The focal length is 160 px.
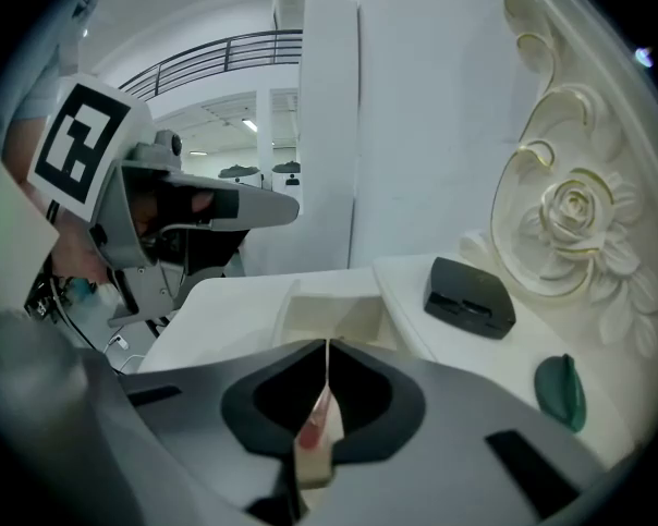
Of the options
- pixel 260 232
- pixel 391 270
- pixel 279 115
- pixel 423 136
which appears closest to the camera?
pixel 391 270

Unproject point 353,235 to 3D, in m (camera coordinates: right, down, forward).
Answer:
(0.122, -0.135, 0.799)

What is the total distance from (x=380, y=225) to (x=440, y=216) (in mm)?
255

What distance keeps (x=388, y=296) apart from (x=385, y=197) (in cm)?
42.1

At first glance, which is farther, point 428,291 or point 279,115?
point 279,115

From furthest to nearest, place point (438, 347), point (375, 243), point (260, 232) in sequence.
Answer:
point (260, 232) → point (375, 243) → point (438, 347)

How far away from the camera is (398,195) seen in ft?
1.28

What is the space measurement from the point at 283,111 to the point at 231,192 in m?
4.28

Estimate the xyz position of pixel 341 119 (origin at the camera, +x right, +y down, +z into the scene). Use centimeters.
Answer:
(5.3, -60.0, 54.9)

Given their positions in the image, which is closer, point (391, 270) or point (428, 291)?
point (428, 291)

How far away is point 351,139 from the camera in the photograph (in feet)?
1.96

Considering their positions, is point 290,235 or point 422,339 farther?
point 290,235

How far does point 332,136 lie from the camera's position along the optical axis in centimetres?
58.2

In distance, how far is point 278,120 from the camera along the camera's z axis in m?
2.81

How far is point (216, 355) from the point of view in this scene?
157 millimetres

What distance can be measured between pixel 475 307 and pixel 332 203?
721 millimetres

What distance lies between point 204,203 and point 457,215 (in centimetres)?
31.8

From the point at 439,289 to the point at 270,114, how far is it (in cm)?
324.7

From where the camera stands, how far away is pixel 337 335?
177 mm

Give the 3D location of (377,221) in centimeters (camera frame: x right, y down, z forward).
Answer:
(16.3, -13.9, 52.9)

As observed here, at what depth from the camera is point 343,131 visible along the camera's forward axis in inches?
22.67

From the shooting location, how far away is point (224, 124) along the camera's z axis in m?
2.84

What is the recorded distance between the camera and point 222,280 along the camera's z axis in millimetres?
270
